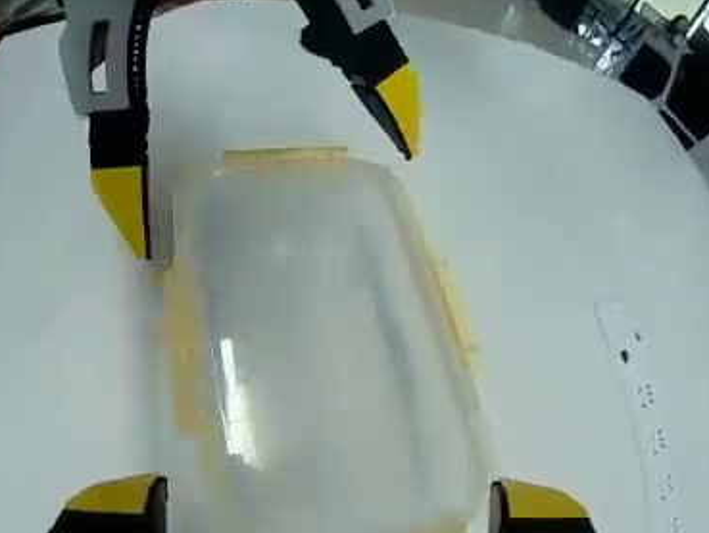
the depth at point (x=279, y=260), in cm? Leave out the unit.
20.2

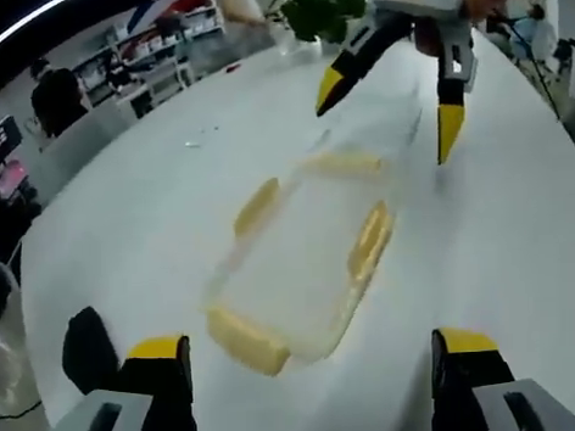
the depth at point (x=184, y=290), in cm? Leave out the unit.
20.5

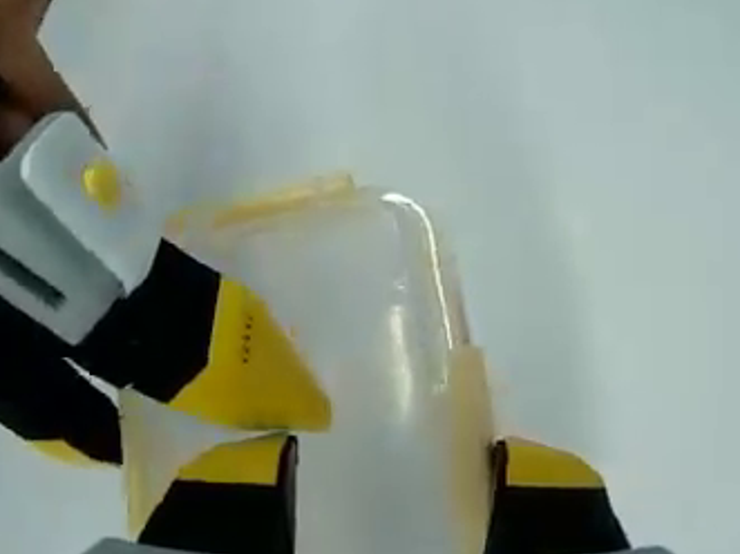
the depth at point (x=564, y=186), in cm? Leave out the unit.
21.3

